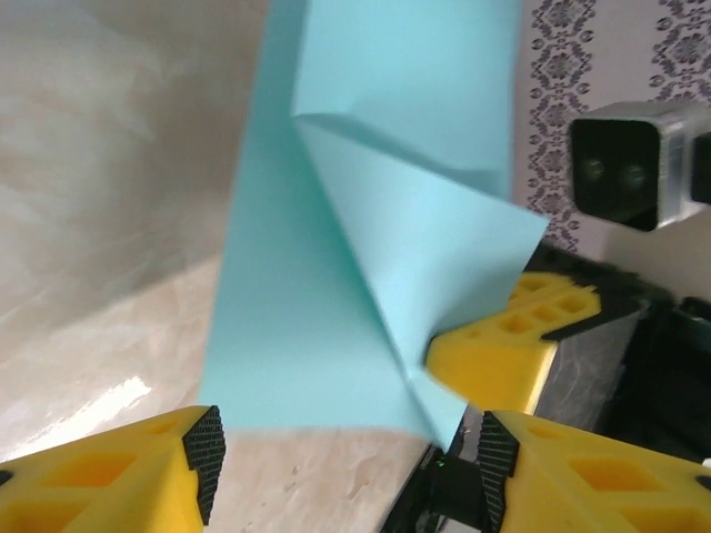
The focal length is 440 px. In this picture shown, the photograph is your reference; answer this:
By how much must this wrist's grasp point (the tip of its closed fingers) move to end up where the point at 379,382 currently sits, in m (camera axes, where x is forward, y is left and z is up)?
(0.055, -0.010, -0.004)

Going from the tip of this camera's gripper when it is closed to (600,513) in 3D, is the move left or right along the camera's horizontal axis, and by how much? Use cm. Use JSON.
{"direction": "right", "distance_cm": 3.1}

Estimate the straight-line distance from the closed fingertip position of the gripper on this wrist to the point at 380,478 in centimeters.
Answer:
33.2

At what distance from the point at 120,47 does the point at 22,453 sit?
14.7cm

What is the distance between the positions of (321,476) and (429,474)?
0.653 feet

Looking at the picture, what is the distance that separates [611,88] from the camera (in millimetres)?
525

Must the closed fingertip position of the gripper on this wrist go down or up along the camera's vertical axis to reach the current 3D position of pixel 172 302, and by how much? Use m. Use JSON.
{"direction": "up", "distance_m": 0.020}

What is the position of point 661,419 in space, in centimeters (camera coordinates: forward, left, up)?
(15.2, -11.0, -5.2)

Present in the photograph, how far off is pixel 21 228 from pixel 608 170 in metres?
0.206

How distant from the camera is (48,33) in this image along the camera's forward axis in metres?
0.140

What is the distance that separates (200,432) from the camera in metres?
0.082

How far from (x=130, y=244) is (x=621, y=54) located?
58.3cm

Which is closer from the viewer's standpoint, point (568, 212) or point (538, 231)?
point (538, 231)

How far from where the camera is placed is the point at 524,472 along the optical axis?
0.072 metres

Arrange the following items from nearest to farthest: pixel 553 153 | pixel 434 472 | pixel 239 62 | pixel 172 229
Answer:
1. pixel 172 229
2. pixel 239 62
3. pixel 434 472
4. pixel 553 153

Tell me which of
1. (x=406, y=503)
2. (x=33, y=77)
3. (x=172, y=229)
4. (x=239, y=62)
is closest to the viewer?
(x=33, y=77)

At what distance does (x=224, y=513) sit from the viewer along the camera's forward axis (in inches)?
9.04

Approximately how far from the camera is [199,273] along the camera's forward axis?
0.200 meters

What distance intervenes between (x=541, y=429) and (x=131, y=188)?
0.529 feet

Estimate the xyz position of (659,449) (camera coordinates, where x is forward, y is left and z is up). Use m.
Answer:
(0.150, -0.108, -0.062)

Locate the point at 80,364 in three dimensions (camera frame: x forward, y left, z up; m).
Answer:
(0.159, 0.098, -0.035)

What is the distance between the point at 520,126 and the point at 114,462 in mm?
630

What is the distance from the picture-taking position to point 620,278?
0.543ft

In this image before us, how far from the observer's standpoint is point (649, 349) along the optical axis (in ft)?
0.511

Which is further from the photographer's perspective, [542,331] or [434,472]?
[434,472]

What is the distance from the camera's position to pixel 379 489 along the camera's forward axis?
388 millimetres

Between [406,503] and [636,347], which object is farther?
[406,503]
